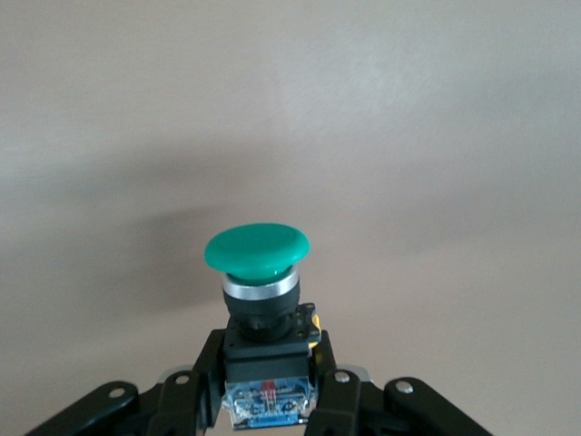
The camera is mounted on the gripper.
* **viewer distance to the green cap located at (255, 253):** 0.12 meters
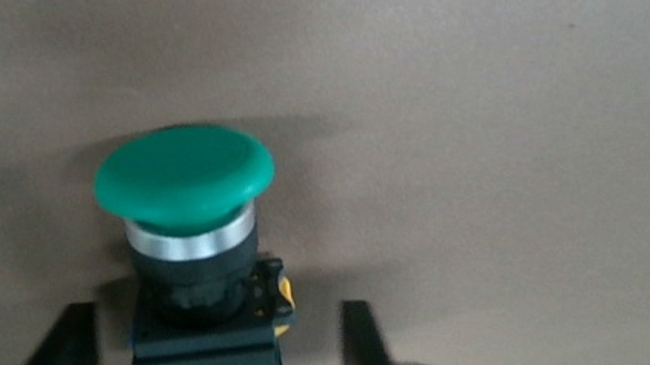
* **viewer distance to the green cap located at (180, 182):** 0.13 meters
